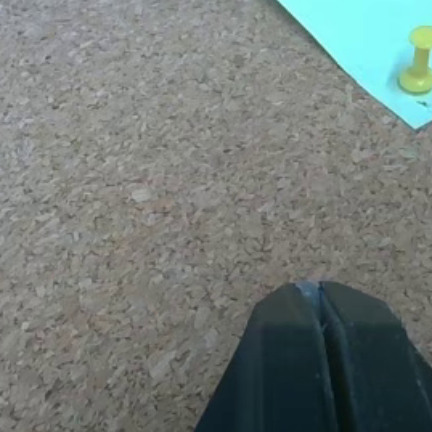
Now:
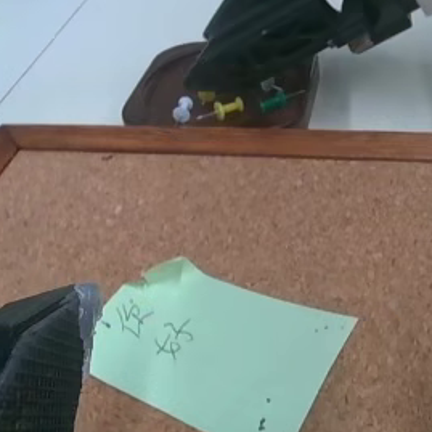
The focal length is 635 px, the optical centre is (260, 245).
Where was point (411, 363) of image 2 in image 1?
out of view
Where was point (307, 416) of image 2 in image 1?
out of view
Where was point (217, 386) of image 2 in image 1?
[376, 33]
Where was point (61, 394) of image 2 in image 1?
on the gripper
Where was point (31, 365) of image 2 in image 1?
on the gripper
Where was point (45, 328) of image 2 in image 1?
on the gripper
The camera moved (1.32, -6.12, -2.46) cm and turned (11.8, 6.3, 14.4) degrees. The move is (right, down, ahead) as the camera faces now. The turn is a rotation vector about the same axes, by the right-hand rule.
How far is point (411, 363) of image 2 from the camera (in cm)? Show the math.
Match in image 1: out of view, so can't triangulate
Estimated depth ≈ 17.8 cm
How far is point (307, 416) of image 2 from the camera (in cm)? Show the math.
Match in image 1: out of view, so can't triangulate
Estimated depth ≈ 17.0 cm
